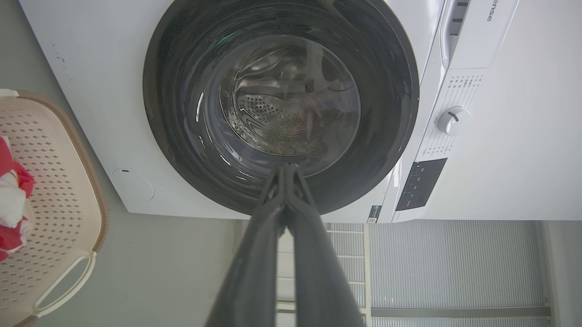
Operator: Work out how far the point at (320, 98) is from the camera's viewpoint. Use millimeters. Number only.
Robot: 459
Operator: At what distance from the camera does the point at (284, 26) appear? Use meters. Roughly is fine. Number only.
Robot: 0.36
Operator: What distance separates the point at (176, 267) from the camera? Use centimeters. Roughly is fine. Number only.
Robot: 95
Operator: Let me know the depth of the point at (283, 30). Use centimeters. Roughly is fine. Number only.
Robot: 37
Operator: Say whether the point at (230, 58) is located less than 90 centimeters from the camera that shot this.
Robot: yes
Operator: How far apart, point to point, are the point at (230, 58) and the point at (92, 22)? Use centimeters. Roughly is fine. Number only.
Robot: 24
